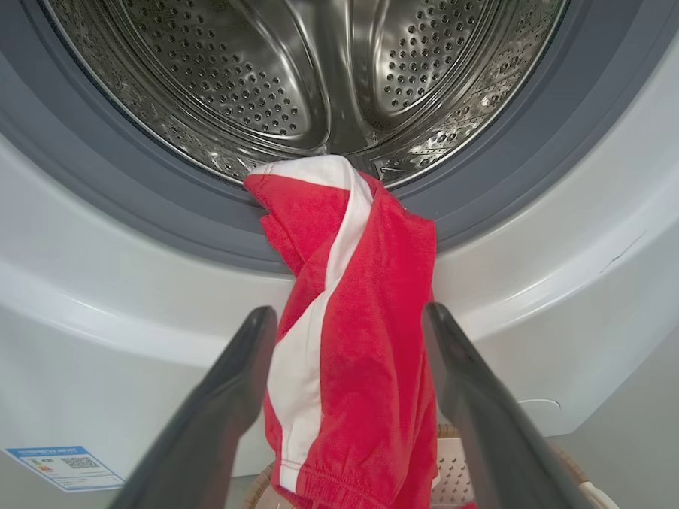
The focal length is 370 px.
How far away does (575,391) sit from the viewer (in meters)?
0.326

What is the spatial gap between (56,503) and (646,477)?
2.364ft

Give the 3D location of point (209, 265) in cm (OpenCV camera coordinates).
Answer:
(-8.9, 0.8, 25.6)

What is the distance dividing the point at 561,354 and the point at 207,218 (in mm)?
292

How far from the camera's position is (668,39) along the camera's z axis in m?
0.156

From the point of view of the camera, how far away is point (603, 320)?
252 mm

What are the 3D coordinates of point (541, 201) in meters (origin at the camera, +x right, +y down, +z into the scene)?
(0.123, -0.033, 0.215)

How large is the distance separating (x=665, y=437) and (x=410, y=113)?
1.966ft

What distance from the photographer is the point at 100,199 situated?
0.218 meters

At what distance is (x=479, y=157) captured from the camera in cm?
25.5

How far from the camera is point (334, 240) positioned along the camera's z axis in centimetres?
22.0

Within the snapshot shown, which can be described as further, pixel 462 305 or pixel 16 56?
pixel 462 305

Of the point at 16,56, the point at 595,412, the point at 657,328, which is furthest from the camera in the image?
the point at 595,412

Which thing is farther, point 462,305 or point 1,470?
point 1,470

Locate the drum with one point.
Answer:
[301, 72]

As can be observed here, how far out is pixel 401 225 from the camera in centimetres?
21.9

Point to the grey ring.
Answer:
(106, 187)

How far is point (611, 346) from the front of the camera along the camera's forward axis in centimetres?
27.2

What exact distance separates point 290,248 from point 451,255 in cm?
10.7
